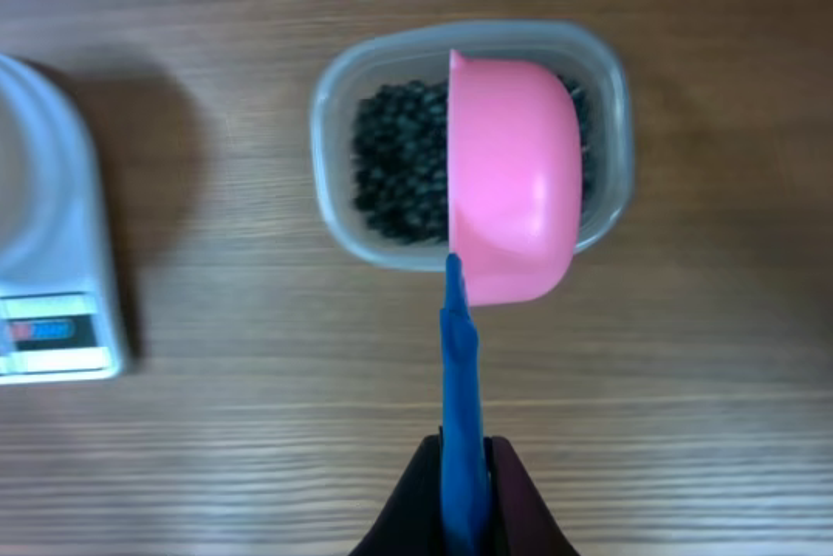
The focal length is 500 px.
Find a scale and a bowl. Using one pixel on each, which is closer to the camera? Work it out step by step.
Scale: pixel (48, 302), depth ~ 32.8 cm
Bowl: pixel (403, 56), depth ~ 25.6 cm
Depths: 25.6 < 32.8
Closer: bowl
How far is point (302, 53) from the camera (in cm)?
32.3
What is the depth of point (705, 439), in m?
0.335
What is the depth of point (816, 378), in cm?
32.6
